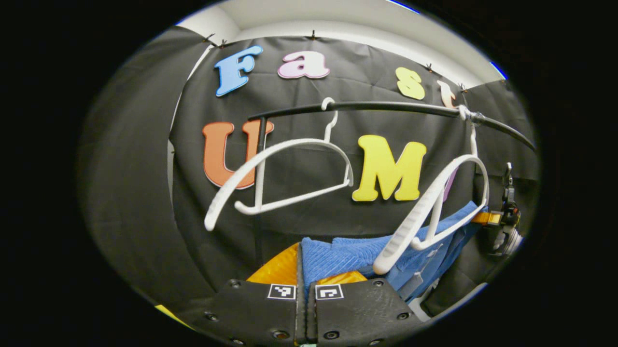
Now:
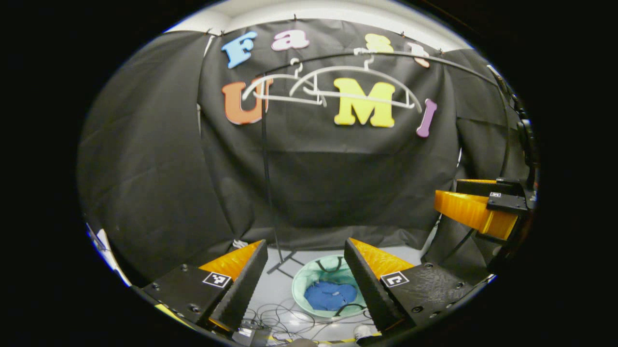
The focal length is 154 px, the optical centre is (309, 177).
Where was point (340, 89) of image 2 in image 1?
[365, 151]
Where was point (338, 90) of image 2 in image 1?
[362, 153]
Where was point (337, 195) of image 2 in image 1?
hidden
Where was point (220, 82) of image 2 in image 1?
[203, 115]
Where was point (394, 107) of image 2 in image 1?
[422, 175]
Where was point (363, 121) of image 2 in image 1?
[386, 196]
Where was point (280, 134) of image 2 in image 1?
[278, 209]
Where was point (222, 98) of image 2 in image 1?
[201, 142]
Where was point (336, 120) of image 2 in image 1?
[354, 196]
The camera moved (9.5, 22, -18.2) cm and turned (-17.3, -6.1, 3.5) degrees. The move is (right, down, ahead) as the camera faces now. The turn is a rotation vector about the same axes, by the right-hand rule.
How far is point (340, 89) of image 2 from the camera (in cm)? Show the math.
In image 1: (365, 151)
Lens distortion: too large to triangulate
Depth by eye ≈ 63.2 cm
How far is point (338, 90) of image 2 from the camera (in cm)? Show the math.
In image 1: (362, 153)
Lens distortion: too large to triangulate
Depth by eye ≈ 64.5 cm
